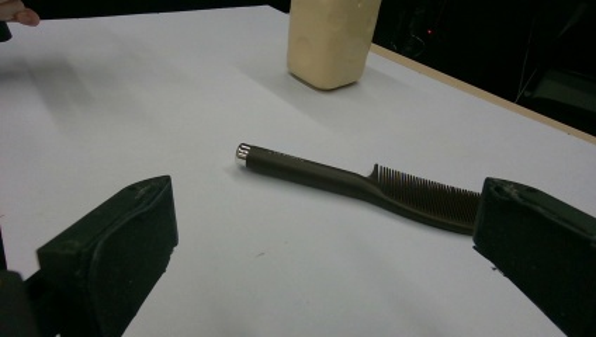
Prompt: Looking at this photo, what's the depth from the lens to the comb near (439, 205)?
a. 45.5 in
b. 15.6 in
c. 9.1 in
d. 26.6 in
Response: c

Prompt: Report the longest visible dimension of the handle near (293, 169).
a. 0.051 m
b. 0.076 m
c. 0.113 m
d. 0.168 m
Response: c

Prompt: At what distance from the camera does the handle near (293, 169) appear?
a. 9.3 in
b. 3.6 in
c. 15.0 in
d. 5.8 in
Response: a

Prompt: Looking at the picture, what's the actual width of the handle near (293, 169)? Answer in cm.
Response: 1.9 cm

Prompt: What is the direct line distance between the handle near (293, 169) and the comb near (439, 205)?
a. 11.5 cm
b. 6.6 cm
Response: a

